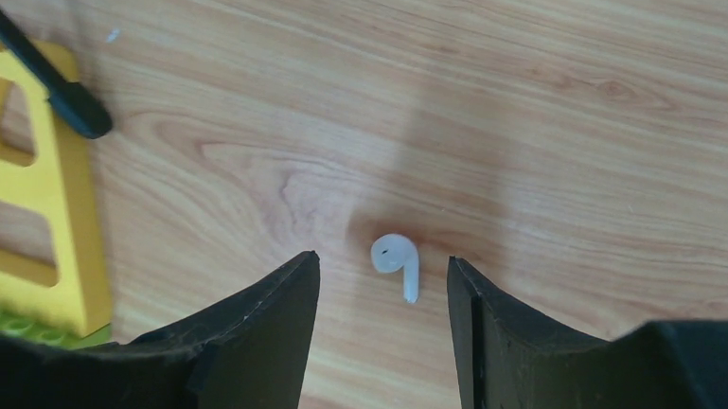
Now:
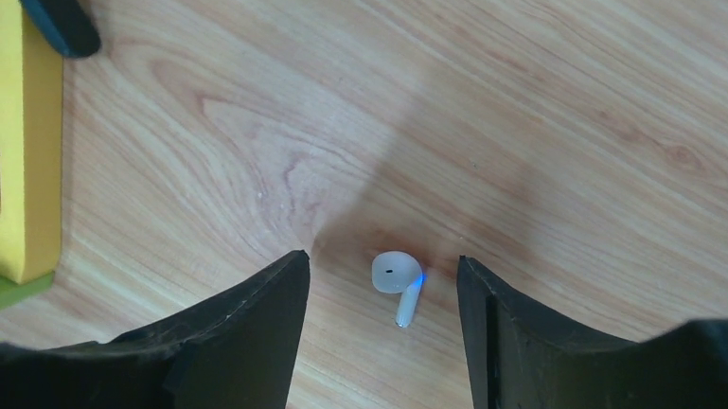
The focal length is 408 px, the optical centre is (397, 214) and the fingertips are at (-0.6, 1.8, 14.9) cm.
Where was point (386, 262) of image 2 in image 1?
[381, 245]
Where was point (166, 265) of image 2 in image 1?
[199, 296]
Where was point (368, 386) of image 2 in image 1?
[397, 368]
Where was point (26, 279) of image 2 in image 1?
[89, 333]
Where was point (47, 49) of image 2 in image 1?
[73, 136]
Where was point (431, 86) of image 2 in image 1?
[383, 86]
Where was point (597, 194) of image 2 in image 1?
[550, 141]
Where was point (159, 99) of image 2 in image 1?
[166, 155]
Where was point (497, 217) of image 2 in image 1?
[469, 183]
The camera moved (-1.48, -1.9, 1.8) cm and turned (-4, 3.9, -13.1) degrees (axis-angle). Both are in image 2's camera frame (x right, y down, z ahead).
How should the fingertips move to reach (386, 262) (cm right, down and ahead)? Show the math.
Match in image 1: (381, 245)
Lens distortion: small
Corrected for the turn = (381, 245) rotated by (4, -3.9, 13.1) degrees = (350, 209)
Disparity in y = 209 - 262 = -53 px
Pixels from centre = 209 - 214 = -5 px
Depth = (focal length · move down - pixels from centre · move ahead) / disparity = (408 · (-1.9) - (-5) · 1.8) / (-53) = (-775.2 - (-9)) / (-53) = -766.2 / (-53) = 14.5 cm
Right of the camera = (x - centre x) · depth / focal length = (386 - 397) · 14.5 / 408 = -0.4 cm
Down from the camera = (y - centre y) · depth / focal length = (262 - 214) · 14.5 / 408 = 1.7 cm
Offset = (right, down, depth) - fingertips = (-0.4, 1.7, 14.5) - (-0.6, 1.8, 14.9) = (0.2, -0.1, -0.4) cm
Between the fingers? yes
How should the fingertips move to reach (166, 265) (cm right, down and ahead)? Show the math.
Match in image 1: (199, 296)
Lens distortion: small
Corrected for the turn = (199, 296) rotated by (4, -3.9, 13.1) degrees = (155, 218)
Disparity in y = 218 - 265 = -47 px
Pixels from centre = 218 - 214 = 4 px
Depth = (focal length · move down - pixels from centre · move ahead) / disparity = (408 · (-1.9) - 4 · 1.8) / (-47) = (-775.2 - 7.2) / (-47) = -782.4 / (-47) = 16.6 cm
Right of the camera = (x - centre x) · depth / focal length = (166 - 397) · 16.6 / 408 = -9.4 cm
Down from the camera = (y - centre y) · depth / focal length = (265 - 214) · 16.6 / 408 = 2.1 cm
Offset = (right, down, depth) - fingertips = (-9.4, 2.1, 16.6) - (-0.6, 1.8, 14.9) = (-8.8, 0.3, 1.7) cm
Between the fingers? no
